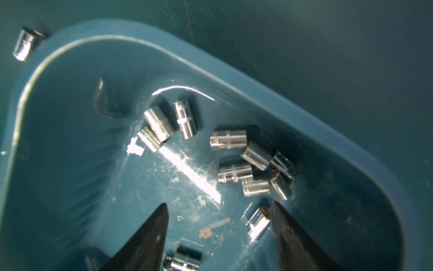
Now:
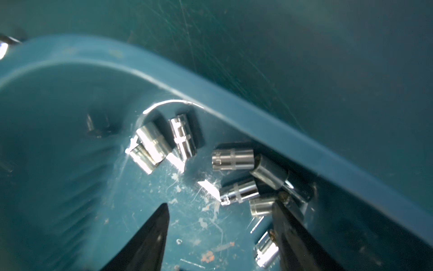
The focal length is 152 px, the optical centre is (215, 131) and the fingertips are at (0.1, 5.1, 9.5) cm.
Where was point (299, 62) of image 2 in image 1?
[288, 55]
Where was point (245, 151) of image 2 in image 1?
[239, 132]
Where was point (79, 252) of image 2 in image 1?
[88, 228]
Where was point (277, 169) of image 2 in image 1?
[263, 152]
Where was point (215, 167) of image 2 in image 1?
[213, 146]
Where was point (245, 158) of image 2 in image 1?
[239, 138]
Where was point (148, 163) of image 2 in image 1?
[153, 142]
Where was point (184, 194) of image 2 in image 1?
[185, 173]
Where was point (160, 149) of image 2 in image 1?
[164, 129]
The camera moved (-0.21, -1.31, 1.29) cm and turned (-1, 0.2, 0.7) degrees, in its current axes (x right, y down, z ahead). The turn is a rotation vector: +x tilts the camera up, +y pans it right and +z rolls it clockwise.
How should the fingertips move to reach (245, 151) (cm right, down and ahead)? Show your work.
In image 1: (239, 132)
Lens distortion: small
Corrected for the turn = (239, 132) rotated by (1, -0.2, -0.7) degrees = (238, 129)
Parallax in y = 129 - 151 = -22 px
Pixels from centre = 129 - 131 = -2 px
Depth = (focal length · move down - pixels from centre · move ahead) / parallax = (152 · (-1.31) - (-2) · 1.29) / (-22) = (-199.12 - (-2.58)) / (-22) = -196.54 / (-22) = 8.9 cm
Right of the camera = (x - centre x) · depth / focal length = (245 - 215) · 8.9 / 152 = 1.8 cm
Down from the camera = (y - centre y) · depth / focal length = (151 - 131) · 8.9 / 152 = 1.2 cm
From the fingertips = (right, down, depth) - fingertips = (1.8, 1.2, 8.9) - (0.1, 5.1, 9.5) = (1.7, -3.9, -0.6) cm
Would closing now pinch that exact spot? no
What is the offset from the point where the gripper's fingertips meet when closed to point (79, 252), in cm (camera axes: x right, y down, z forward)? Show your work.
In image 1: (88, 228)
Lens distortion: small
Corrected for the turn = (88, 228) rotated by (1, -0.2, -0.7) degrees = (90, 226)
Parallax in y = 226 - 252 = -26 px
Pixels from centre = 226 - 131 = 95 px
Depth = (focal length · move down - pixels from centre · move ahead) / parallax = (152 · (-1.31) - 95 · 1.29) / (-26) = (-199.12 - 122.55) / (-26) = -321.67 / (-26) = 12.4 cm
Right of the camera ≈ -11.1 cm
Down from the camera ≈ 9.3 cm
From the fingertips = (right, down, depth) - fingertips = (-11.1, 9.3, 12.4) - (0.1, 5.1, 9.5) = (-11.2, 4.2, 2.9) cm
Would closing now pinch that exact spot? no
